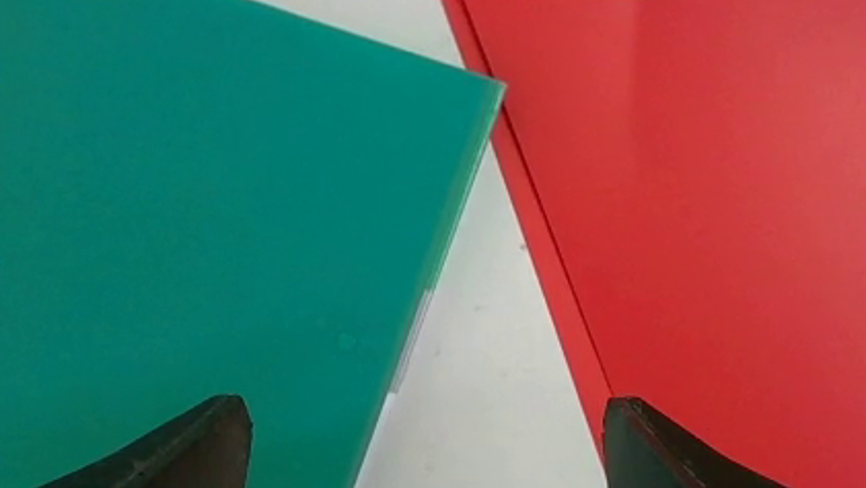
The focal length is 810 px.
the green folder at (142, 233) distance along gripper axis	0.151 metres.
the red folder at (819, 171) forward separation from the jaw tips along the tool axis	0.157 metres.
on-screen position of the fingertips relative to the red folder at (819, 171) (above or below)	Below.
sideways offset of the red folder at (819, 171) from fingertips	0.146 metres to the right.
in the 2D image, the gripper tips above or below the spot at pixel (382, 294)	Below.
